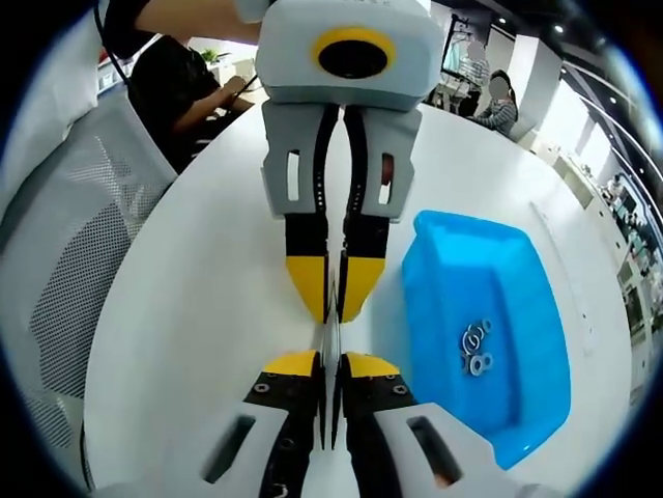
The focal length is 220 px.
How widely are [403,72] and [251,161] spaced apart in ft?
0.74

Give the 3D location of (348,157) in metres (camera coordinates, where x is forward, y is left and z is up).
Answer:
(0.258, -0.020, 0.122)

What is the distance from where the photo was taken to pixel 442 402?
7.8cm

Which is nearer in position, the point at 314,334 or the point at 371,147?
the point at 371,147

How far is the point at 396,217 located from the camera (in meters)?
0.11

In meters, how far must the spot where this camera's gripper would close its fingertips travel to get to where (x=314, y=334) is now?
0.02

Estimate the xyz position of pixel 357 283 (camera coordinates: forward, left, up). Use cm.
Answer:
(11.9, -1.4, -1.7)

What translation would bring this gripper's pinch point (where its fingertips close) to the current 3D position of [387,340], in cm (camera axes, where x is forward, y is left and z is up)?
(0.7, -3.2, 0.5)

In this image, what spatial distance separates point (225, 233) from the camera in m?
0.17

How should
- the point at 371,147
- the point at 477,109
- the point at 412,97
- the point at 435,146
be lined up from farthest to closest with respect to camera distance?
the point at 477,109
the point at 435,146
the point at 371,147
the point at 412,97

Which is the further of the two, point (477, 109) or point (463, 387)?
point (477, 109)

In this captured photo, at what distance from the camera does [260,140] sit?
27.4 cm

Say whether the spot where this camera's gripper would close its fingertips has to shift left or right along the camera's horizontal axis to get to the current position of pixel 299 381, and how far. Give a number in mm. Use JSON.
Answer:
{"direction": "left", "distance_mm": 17}

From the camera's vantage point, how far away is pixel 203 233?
0.557 feet

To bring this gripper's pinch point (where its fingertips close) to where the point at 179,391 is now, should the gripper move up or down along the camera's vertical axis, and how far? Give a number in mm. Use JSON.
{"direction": "down", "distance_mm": 28}

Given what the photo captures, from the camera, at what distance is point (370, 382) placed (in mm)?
76

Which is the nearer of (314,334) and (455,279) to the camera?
(314,334)

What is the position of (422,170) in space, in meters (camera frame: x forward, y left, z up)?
(0.261, -0.120, 0.111)

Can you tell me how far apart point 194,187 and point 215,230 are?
8.6 centimetres

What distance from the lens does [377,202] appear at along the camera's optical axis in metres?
0.11

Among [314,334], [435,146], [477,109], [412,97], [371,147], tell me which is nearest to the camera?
[412,97]

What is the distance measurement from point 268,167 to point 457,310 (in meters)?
0.16

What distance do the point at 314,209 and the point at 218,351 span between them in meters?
0.11

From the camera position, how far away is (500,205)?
0.24m

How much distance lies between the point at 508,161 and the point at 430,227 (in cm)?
49.4

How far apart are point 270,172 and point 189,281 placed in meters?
0.11

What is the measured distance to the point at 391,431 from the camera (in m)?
0.04
